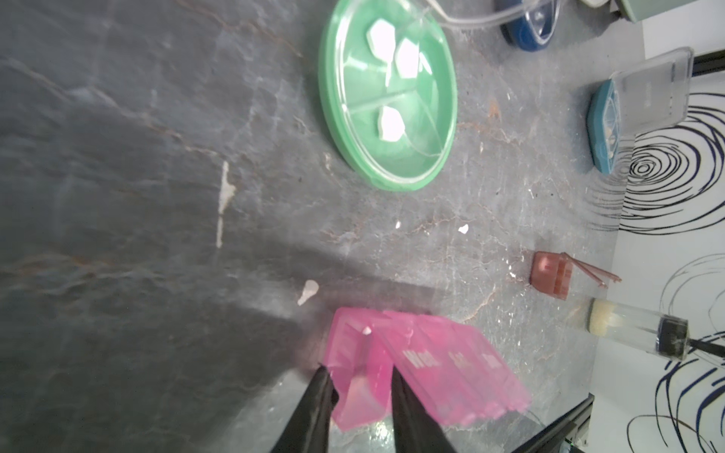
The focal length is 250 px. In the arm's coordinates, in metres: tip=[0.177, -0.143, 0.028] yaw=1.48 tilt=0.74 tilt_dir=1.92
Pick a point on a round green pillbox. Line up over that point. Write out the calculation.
Round green pillbox: at (388, 97)
Spot straight below the gripper: (334, 348)
Error right in the picture ≈ 0.030 m
Error up in the picture ≈ 0.099 m
Picture right, in the arm's axes = (cos(yaw), sin(yaw)) = (cos(1.48), sin(1.48)) = (0.091, 0.996)
Picture up, in the arm's axes = (-sin(yaw), cos(yaw)) = (-0.996, 0.091)
Move = error right × picture right + error up × picture up = 0.030 × (0.091, 0.996) + 0.099 × (-0.996, 0.091) = (-0.096, 0.039) m
Target = tip + move = (0.177, -0.143) + (-0.096, 0.039) = (0.081, -0.104) m
Length of the move = √((-0.096)² + 0.039²) = 0.104 m
Lined up to begin with (within 0.02 m)? 0.104 ≥ 0.02, so no
